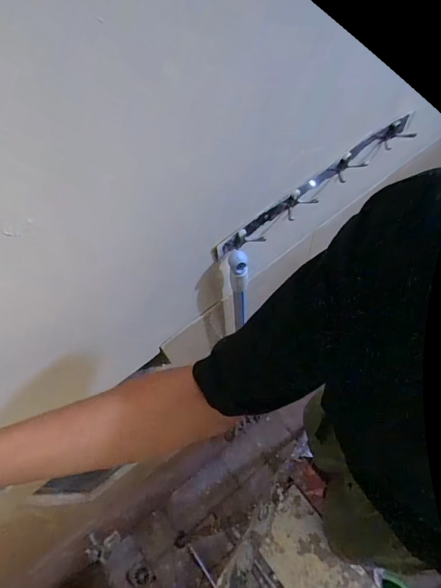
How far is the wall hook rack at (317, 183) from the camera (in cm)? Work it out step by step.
Edges: (214, 258), (407, 124)
True span: about 34.7 cm
Span in pixels = sqrt((407 - 214)^2 + (258 - 124)^2) = 235 px
Focal length: about 390 px
Depth = focal length * true span / span in pixels = 390 * 34.7 / 235 = 57.6 cm
